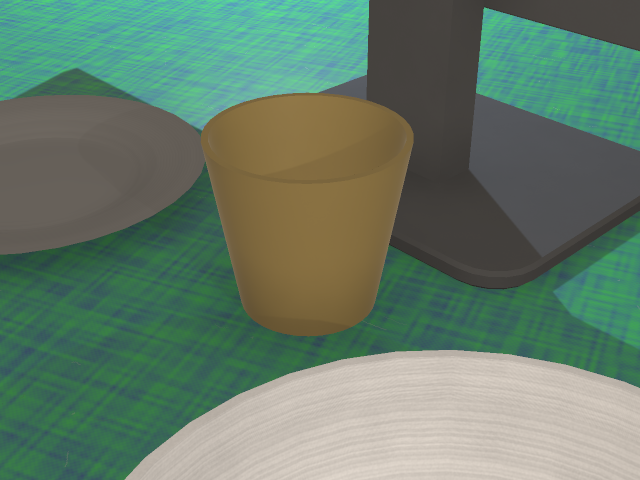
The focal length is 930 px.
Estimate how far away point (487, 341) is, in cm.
39.7
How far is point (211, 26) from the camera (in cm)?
74.6
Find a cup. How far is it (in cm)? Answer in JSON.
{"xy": [307, 226], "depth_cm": 36.0}
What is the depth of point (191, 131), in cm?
54.3
